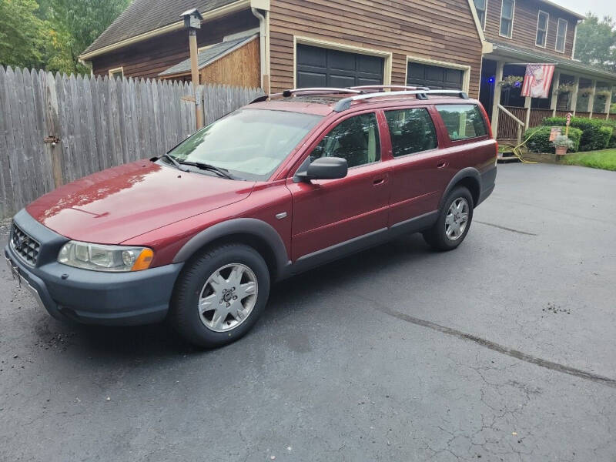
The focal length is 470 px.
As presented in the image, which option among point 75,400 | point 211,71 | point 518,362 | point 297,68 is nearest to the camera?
point 75,400

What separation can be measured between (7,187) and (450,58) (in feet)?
43.5

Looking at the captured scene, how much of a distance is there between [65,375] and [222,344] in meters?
1.01

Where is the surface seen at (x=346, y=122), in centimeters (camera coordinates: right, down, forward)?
(35, -97, 417)

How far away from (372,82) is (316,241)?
1015 centimetres

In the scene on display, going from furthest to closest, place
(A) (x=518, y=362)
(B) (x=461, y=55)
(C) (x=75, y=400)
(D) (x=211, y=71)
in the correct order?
(B) (x=461, y=55) > (D) (x=211, y=71) > (A) (x=518, y=362) > (C) (x=75, y=400)

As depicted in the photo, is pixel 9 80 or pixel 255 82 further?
pixel 255 82

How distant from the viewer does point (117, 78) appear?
7.47 meters

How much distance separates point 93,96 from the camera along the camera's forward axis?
718 cm

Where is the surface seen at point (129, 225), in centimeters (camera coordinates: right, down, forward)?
(-112, -3, 293)

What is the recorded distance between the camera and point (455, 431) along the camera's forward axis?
250cm

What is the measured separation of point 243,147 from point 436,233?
2550mm

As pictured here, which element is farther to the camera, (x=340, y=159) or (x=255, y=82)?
(x=255, y=82)

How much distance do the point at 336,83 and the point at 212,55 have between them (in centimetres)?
355

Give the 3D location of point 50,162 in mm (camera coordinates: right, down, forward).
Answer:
(-3775, -1010, 6836)

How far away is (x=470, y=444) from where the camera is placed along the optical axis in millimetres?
2410

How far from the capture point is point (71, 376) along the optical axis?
9.66ft

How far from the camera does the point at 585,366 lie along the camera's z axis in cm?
317

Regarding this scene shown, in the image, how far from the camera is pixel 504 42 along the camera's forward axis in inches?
809

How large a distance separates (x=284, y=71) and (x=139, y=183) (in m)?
7.86

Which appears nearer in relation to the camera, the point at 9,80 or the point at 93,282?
the point at 93,282

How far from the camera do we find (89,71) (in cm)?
2305

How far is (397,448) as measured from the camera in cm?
238
